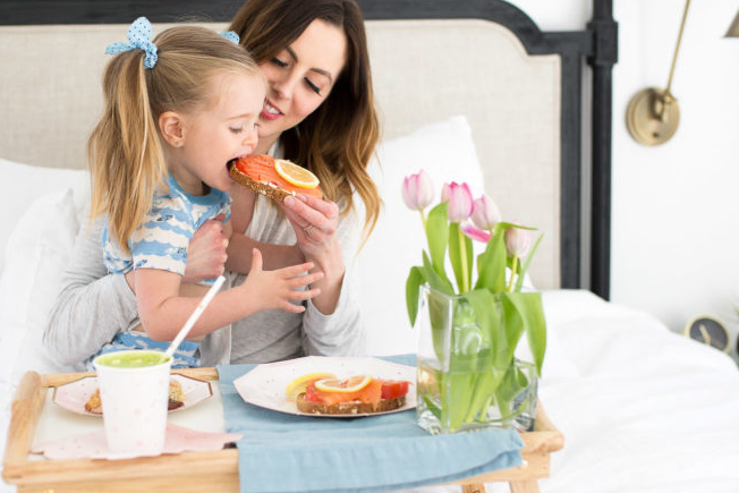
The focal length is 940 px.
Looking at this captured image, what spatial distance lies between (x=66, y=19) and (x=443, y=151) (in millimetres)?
869

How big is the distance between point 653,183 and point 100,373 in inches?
75.2

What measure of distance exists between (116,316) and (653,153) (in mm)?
1627

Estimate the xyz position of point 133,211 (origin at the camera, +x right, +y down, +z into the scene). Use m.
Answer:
(-0.31, -0.05, 1.22)

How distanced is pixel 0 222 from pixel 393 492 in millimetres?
917

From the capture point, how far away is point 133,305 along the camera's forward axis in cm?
129

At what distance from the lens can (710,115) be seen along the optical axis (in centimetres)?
249

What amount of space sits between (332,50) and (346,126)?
0.14 meters

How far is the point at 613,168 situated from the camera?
2.44m

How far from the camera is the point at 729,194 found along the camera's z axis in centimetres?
253

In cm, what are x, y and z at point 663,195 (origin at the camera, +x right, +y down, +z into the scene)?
(76, -13, 249)

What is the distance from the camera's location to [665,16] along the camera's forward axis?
2.43 metres

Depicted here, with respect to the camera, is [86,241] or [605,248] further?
[605,248]

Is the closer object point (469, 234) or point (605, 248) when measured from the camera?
point (469, 234)

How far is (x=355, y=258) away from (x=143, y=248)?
40cm

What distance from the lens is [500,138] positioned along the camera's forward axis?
7.44 feet

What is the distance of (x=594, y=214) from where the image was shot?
2.38 metres

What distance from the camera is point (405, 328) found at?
170 cm

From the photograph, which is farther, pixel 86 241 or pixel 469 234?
pixel 86 241

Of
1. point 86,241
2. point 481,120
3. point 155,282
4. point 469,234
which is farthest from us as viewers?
point 481,120

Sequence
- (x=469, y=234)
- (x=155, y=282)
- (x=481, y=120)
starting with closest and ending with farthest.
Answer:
1. (x=469, y=234)
2. (x=155, y=282)
3. (x=481, y=120)

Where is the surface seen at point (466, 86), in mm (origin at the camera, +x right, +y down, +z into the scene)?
(226, -375, 2234)

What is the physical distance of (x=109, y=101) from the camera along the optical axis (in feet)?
4.23
